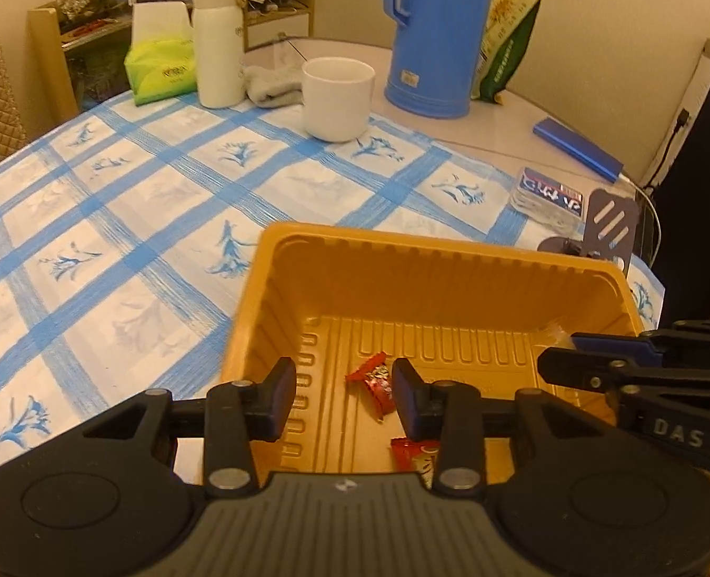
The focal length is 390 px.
Of the two, the orange plastic tray located at (x=440, y=259) and the spot at (x=57, y=205), which one is farther back?
Answer: spot at (x=57, y=205)
Of the two, the spot at (x=383, y=574) and the spot at (x=69, y=212), which one is farther back?
Answer: spot at (x=69, y=212)
Of the two, the spot at (x=189, y=144) and the spot at (x=448, y=376), which one is farther back?
Answer: spot at (x=189, y=144)
Of the two, the spot at (x=516, y=225) and the spot at (x=309, y=321), which one is farther back?
Answer: spot at (x=516, y=225)
What's the as-the-crow-flies distance from the orange plastic tray located at (x=440, y=259) to the spot at (x=309, y=321)? I need it in mm. Roughly is fine. Number only.
Answer: 103
